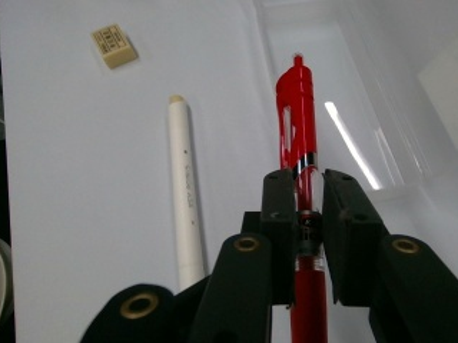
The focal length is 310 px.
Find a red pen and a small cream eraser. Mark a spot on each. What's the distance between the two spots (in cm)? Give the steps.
Red pen: at (294, 85), depth ≈ 11.4 cm
Small cream eraser: at (116, 52), depth ≈ 23.6 cm
Gap across the image ≈ 14.1 cm
Depth gap = 23.6 - 11.4 = 12.2 cm
Total distance = √(gap across the image² + depth gap²) = √(14.1² + 12.2²) = 18.6 cm
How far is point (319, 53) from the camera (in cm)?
24.7
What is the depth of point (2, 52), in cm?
25.6
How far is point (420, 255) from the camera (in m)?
0.063
